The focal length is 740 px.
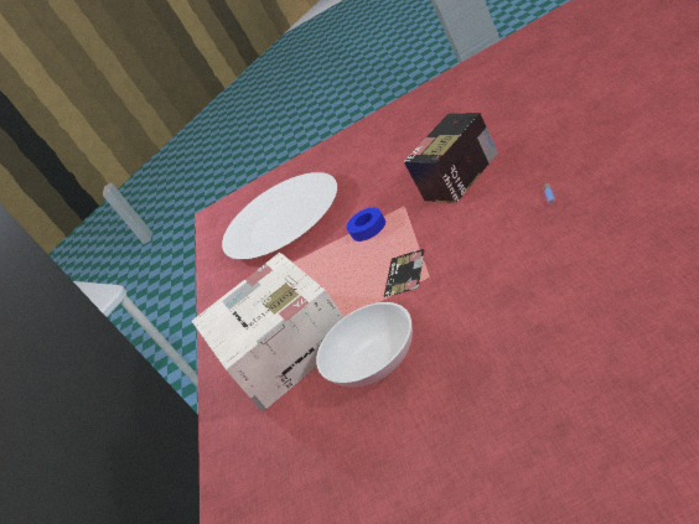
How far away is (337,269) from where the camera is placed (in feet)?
3.77

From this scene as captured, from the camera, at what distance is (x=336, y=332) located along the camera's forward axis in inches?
38.32

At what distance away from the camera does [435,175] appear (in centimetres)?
110.8

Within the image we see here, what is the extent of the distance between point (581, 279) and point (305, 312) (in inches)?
13.67

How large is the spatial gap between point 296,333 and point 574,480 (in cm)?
40.9

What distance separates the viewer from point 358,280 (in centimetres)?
109.7

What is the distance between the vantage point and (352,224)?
46.87 inches

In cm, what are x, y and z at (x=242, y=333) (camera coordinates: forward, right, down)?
(97.4, -13.9, 9.3)

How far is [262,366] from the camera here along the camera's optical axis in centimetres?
95.2

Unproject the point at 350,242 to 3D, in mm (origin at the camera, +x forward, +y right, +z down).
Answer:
(1192, 1, -32)

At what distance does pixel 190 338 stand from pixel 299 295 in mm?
1887

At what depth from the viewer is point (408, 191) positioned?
4.022ft

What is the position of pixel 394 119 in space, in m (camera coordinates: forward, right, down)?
(1.465, 0.090, -0.283)

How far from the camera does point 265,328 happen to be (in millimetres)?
956

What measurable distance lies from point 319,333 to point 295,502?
22.6cm

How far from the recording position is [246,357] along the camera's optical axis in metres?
0.94

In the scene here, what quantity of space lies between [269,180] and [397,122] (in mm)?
291
